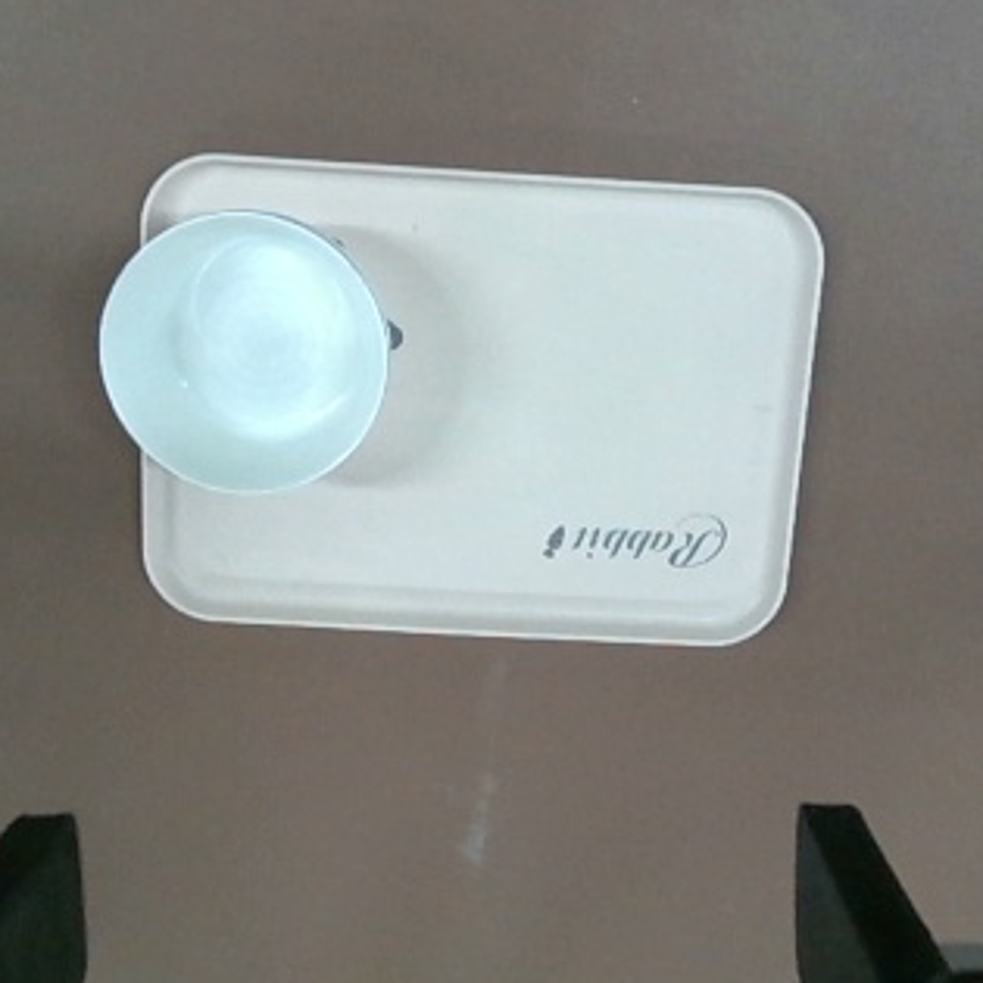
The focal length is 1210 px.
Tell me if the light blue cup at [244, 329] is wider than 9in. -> nope
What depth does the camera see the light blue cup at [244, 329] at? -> Estimated at 53.8cm.
